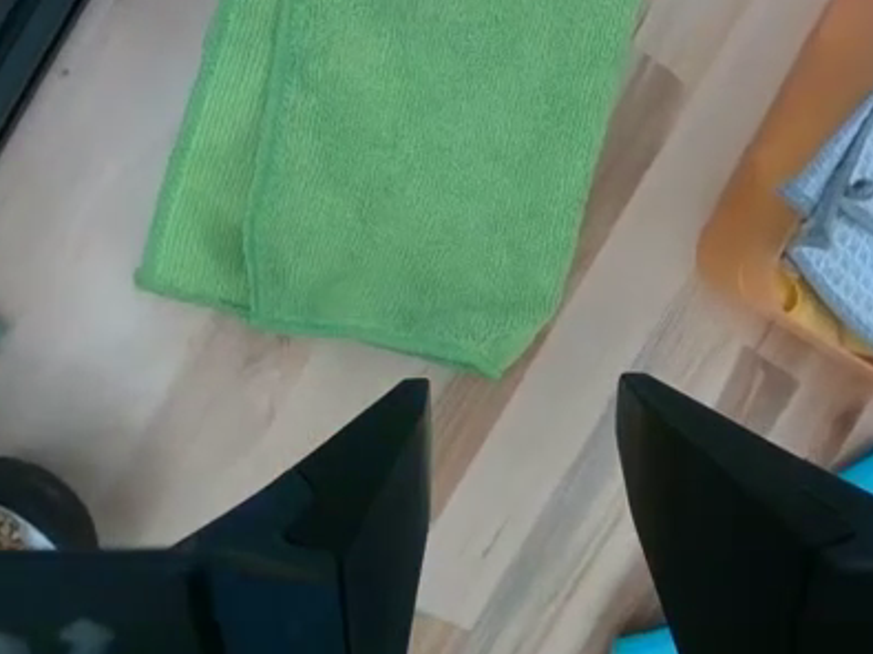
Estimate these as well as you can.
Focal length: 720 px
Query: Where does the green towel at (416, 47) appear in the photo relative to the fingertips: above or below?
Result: above
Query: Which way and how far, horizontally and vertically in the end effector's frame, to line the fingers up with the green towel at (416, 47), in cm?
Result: 2.6 left; 4.7 up
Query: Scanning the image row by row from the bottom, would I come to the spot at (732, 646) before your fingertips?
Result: yes
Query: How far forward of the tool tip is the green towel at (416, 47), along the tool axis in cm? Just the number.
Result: 19.3
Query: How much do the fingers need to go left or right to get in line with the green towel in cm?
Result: 2.6 left
